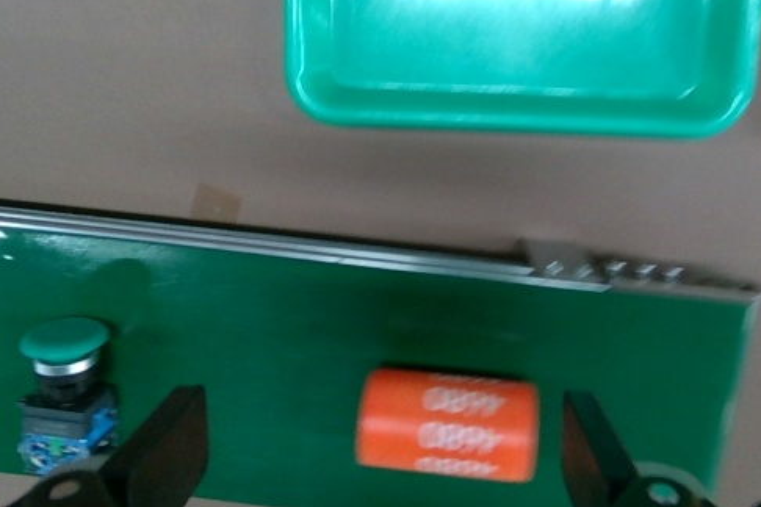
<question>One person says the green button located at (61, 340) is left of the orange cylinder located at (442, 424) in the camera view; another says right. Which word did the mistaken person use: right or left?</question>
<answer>Right</answer>
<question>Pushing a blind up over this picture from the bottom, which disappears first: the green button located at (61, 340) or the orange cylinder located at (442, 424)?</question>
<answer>The orange cylinder</answer>
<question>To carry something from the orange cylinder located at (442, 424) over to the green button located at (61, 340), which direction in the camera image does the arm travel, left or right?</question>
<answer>Left</answer>
